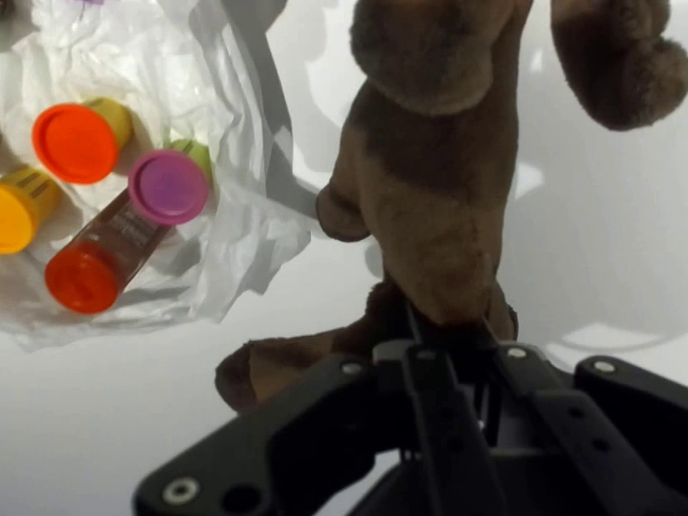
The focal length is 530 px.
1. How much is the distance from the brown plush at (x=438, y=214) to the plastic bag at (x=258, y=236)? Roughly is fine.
About 22 centimeters.
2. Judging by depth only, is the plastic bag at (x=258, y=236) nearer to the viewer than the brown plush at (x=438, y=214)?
No.
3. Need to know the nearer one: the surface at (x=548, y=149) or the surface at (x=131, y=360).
The surface at (x=548, y=149).
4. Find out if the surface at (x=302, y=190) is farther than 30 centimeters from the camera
Yes.
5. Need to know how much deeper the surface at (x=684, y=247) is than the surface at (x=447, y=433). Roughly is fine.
About 33 centimeters.
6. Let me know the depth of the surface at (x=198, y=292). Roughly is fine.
About 36 centimeters.
